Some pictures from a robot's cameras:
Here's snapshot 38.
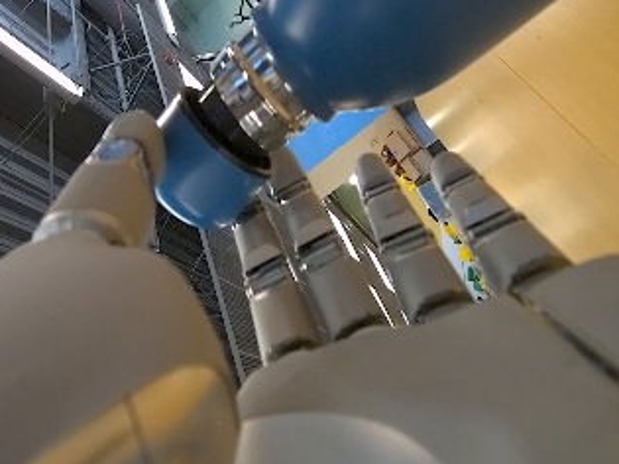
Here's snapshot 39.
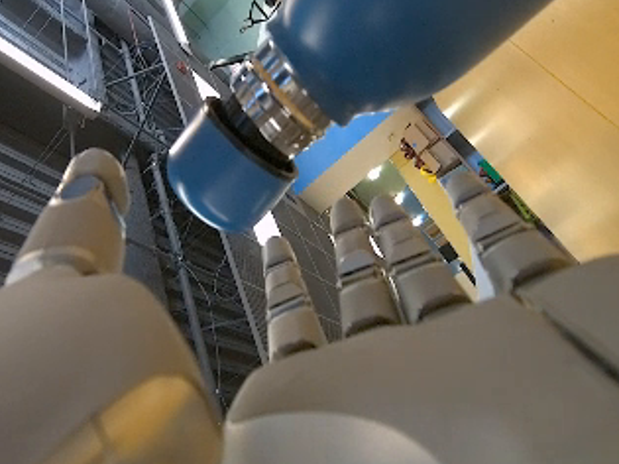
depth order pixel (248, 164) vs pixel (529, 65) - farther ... pixel (529, 65)
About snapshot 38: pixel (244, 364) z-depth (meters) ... 3.2
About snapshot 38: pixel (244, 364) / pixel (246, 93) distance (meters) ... 3.3
